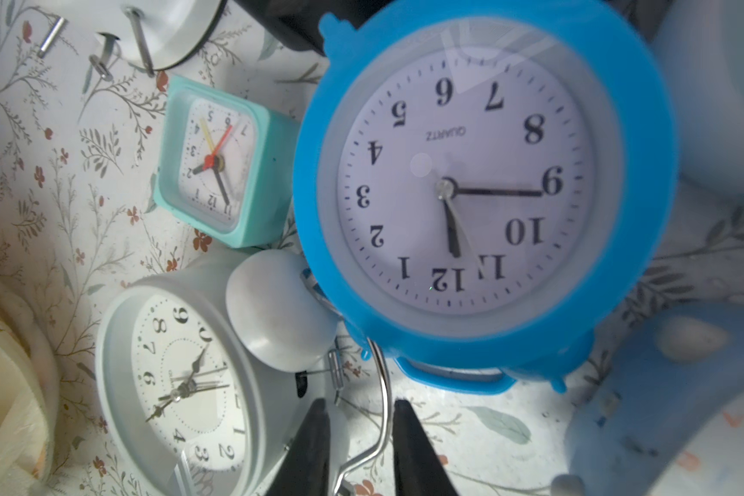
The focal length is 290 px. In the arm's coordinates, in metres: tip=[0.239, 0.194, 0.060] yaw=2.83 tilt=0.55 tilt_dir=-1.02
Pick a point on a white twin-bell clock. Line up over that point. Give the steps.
White twin-bell clock: pixel (183, 393)
Where the gripper would land: (388, 381)
Gap right in the image ≈ -0.094 m
Gap up in the image ≈ -0.017 m
Image right, in the arm's axes = (cos(yaw), sin(yaw)) = (cos(2.83), sin(2.83)) = (-0.952, 0.307)
Image up, in the arm's axes = (-sin(yaw), cos(yaw)) = (-0.307, -0.952)
Move = gap right × image right + gap up × image up = -0.094 × (-0.952, 0.307) + (-0.017) × (-0.307, -0.952) = (0.095, -0.013) m
Goal = tip + move = (0.239, 0.194) + (0.095, -0.013) = (0.334, 0.181) m
Length of the move = √(0.095² + (-0.013)²) = 0.096 m
Lined up before the move (within 0.02 m)? 0.096 ≥ 0.02, so no
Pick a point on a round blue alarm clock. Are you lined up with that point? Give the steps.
Round blue alarm clock: pixel (466, 179)
Where the gripper would land: (388, 381)
Gap right in the image ≈ 0.028 m
Gap up in the image ≈ 0.072 m
Image right, in the arm's axes = (cos(yaw), sin(yaw)) = (cos(2.83), sin(2.83)) = (-0.952, 0.307)
Image up, in the arm's axes = (-sin(yaw), cos(yaw)) = (-0.307, -0.952)
Move = gap right × image right + gap up × image up = 0.028 × (-0.952, 0.307) + 0.072 × (-0.307, -0.952) = (-0.049, -0.060) m
Goal = tip + move = (0.239, 0.194) + (-0.049, -0.060) = (0.190, 0.134) m
Length of the move = √((-0.049)² + (-0.060)²) = 0.077 m
Lined up (within 0.02 m)? 0.077 ≥ 0.02, so no
